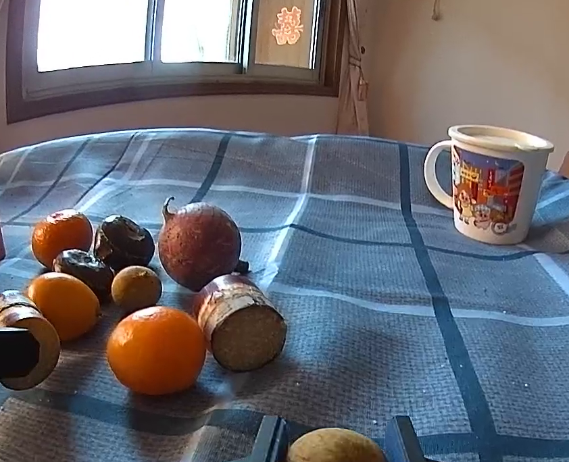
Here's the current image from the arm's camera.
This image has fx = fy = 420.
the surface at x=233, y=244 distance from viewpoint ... 9.0 in
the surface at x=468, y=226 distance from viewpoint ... 13.8 in
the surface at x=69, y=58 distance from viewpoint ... 49.9 in
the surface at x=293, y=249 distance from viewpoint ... 11.1 in
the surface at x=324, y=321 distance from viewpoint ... 7.9 in
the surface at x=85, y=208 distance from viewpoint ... 14.8 in
